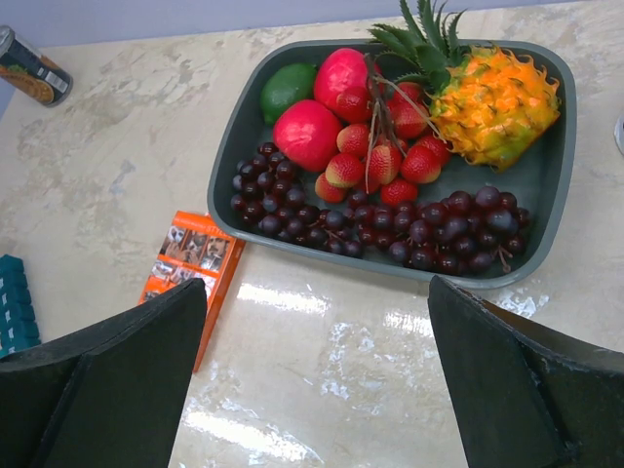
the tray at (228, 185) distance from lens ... 45.2 centimetres
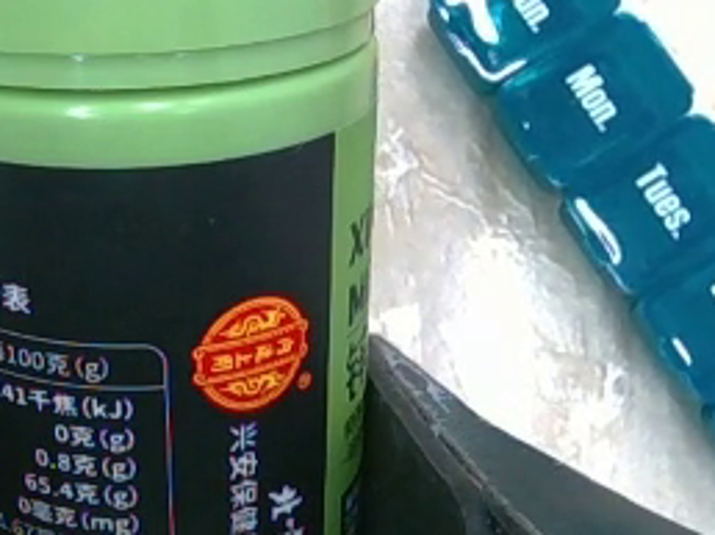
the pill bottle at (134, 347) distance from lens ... 9.9 centimetres
